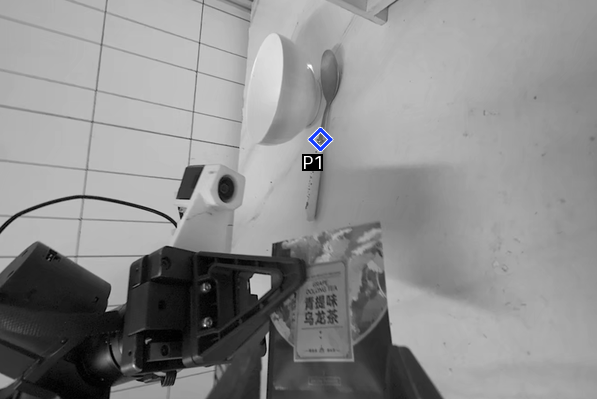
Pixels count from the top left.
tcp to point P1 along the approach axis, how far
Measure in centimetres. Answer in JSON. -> {"value_cm": 27.9}
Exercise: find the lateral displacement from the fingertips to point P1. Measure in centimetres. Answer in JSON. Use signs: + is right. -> {"right_cm": -0.7}
